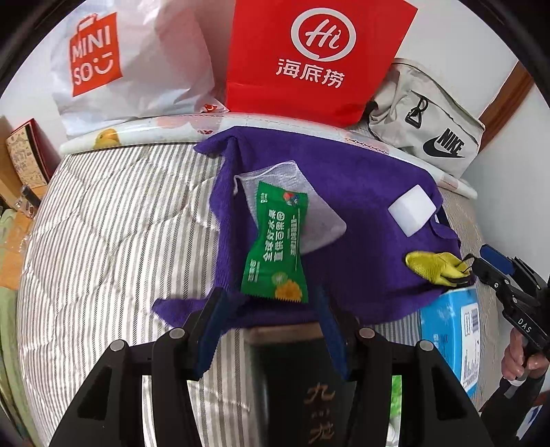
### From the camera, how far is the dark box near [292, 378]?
Depth: 10.8 centimeters.

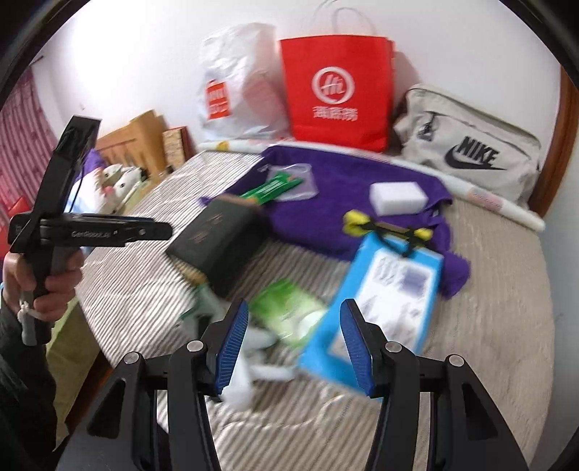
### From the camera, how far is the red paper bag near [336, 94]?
Depth: 38.1 centimeters.

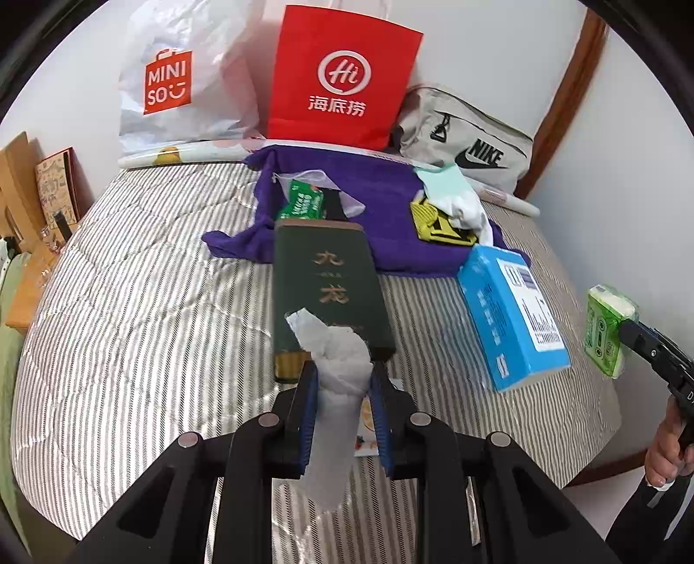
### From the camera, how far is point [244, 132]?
Depth: 35.8 centimeters.

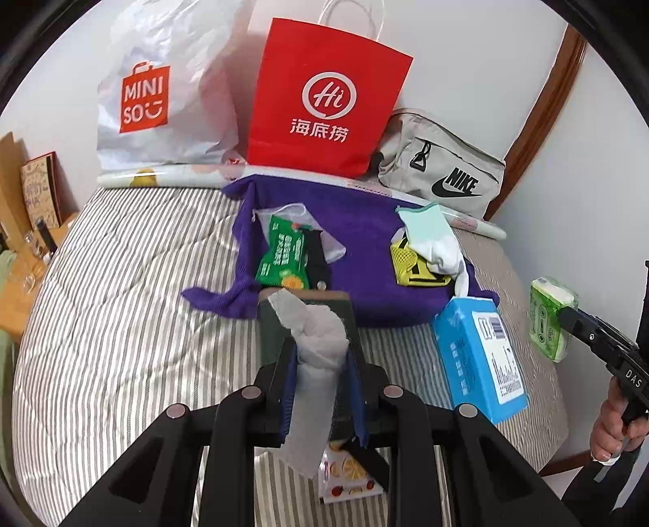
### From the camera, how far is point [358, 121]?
Depth: 35.5 centimeters.

